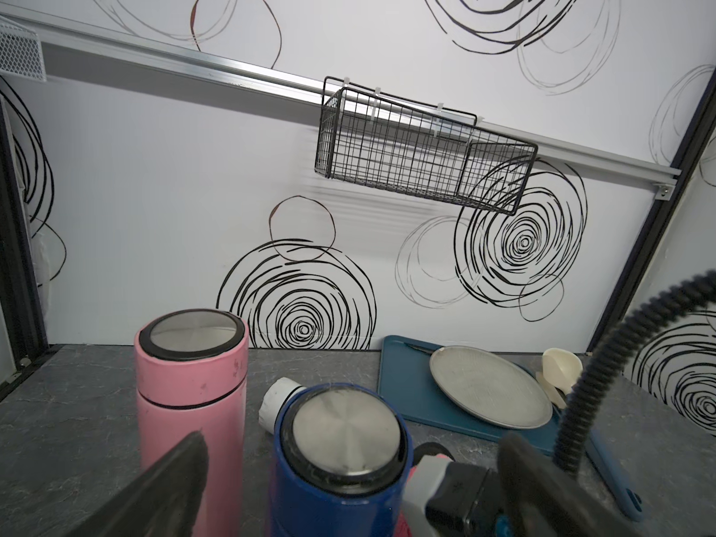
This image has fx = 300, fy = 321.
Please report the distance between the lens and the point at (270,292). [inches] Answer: 22.5 in
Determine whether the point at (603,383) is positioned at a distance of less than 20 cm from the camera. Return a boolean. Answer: true
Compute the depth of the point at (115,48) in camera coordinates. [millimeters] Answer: 381 mm
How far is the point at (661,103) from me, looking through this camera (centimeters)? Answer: 61.5 cm
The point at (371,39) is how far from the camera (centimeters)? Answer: 46.8 cm
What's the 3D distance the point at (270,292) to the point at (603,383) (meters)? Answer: 0.537 m
